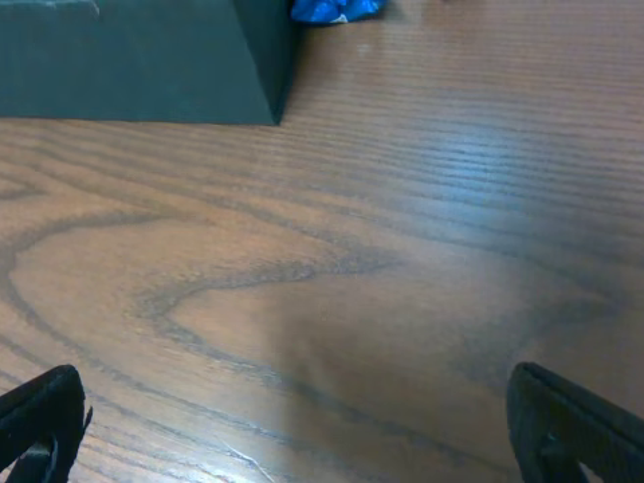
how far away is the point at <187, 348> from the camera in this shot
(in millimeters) 183 millimeters or so.
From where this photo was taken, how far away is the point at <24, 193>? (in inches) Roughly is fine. It's 9 inches away.
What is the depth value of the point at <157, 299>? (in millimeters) Looks like 194 millimeters.
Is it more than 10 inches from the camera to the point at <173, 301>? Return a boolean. False
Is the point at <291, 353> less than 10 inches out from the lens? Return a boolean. True
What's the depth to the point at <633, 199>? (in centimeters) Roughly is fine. That's 19 centimeters.
